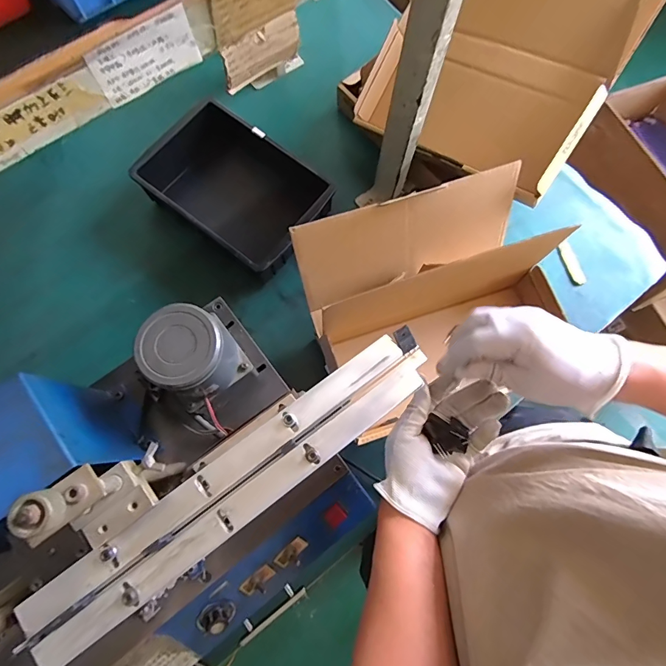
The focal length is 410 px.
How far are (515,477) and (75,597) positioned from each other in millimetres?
367

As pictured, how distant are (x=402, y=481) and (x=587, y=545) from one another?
0.15 meters

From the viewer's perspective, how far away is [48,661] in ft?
0.98

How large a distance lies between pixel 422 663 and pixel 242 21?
1.732 feet

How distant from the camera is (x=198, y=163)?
71.4 centimetres

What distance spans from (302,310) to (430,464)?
0.38 m

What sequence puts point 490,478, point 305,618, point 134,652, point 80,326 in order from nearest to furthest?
1. point 490,478
2. point 134,652
3. point 80,326
4. point 305,618

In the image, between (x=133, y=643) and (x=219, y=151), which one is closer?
(x=133, y=643)

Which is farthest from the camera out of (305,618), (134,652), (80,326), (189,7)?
(305,618)

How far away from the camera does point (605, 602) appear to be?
23.3 cm

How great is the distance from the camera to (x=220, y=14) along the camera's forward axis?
0.33 m

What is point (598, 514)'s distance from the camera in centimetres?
26.4

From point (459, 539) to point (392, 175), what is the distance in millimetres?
561

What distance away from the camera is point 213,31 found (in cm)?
33.2

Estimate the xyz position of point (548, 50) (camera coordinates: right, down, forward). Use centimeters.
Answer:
(33.3, -43.5, 62.6)

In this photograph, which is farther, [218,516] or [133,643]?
[133,643]

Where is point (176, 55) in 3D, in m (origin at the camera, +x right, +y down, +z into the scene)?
(-0.127, -0.227, 0.332)

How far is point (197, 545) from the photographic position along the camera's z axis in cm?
31.7

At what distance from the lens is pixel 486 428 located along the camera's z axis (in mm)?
402

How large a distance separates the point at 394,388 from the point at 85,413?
29.5 cm

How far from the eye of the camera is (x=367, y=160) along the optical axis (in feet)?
2.51

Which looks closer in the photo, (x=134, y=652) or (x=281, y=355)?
(x=134, y=652)

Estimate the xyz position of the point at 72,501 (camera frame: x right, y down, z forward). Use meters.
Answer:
(-0.159, 0.102, 0.247)
